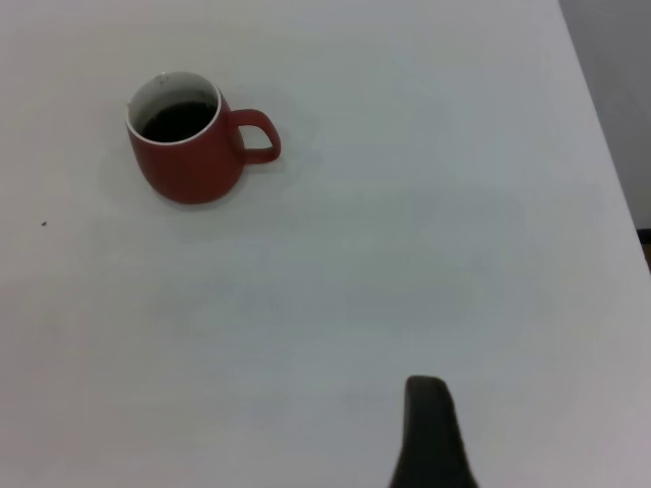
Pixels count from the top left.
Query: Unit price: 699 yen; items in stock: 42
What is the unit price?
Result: The unit price is 699 yen.
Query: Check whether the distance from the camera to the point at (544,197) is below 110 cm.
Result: Yes
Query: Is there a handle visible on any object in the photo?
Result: Yes, there is a handle visible.
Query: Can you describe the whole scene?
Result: A dark red mug with a pale rim sits toward the upper left of a plain whitish surface. A dark, finger-like object, probably part of a gripper, comes in from the bottom edge. A grey area is visible beyond the surface at the upper right.
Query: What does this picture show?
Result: It shows a red mug with a handle on a pale, mostly empty surface, with a dark object poking in at the bottom edge.
